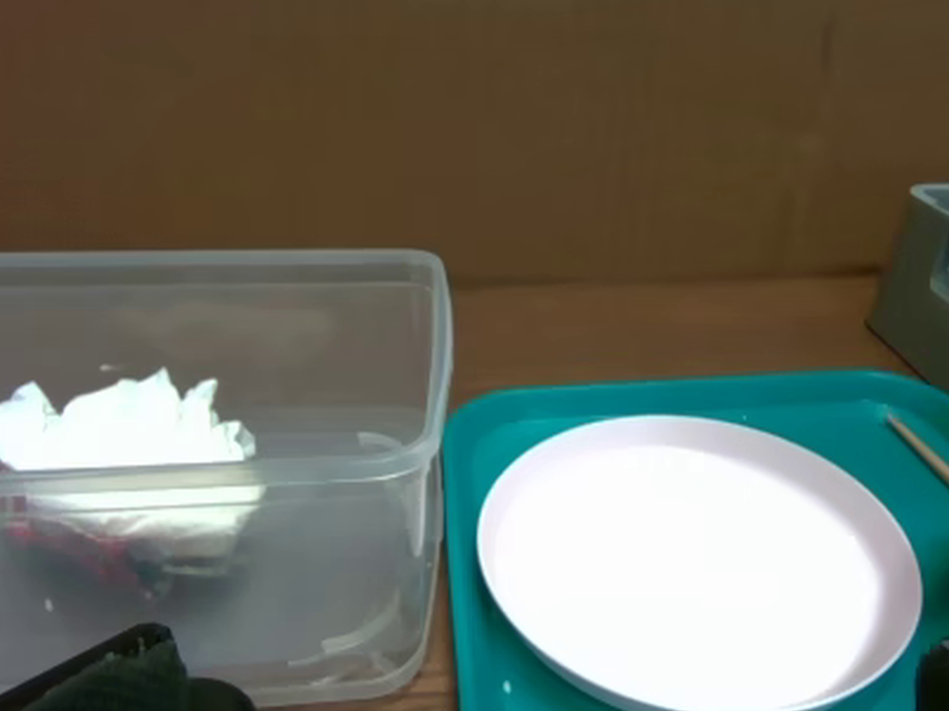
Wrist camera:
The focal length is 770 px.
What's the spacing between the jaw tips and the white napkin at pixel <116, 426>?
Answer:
about 29.7 cm
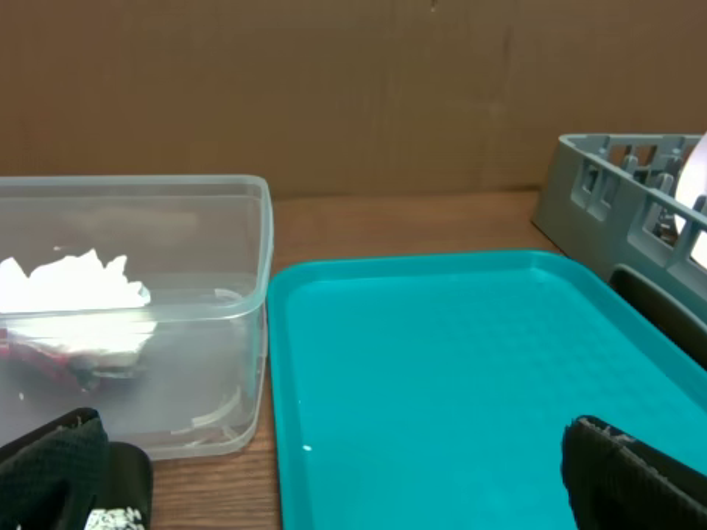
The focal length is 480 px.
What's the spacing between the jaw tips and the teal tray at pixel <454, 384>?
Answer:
about 25.9 cm
